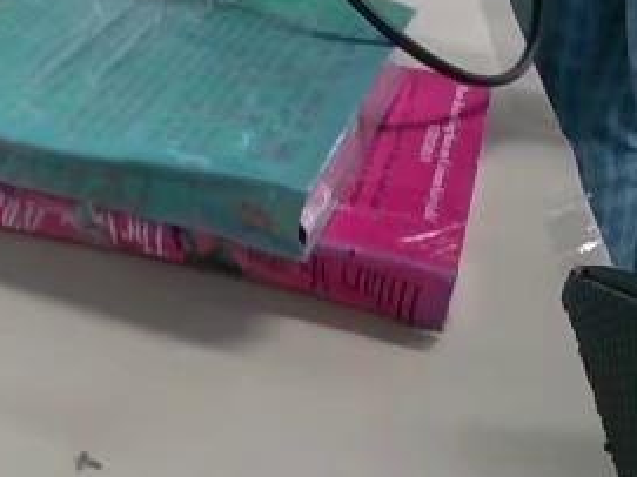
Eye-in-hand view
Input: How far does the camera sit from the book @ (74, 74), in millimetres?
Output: 343
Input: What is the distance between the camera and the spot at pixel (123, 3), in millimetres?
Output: 400
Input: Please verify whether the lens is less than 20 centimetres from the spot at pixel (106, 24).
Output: no
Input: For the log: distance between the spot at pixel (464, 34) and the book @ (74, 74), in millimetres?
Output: 271
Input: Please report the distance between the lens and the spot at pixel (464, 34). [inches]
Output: 21.4
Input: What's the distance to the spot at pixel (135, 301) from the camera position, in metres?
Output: 0.310
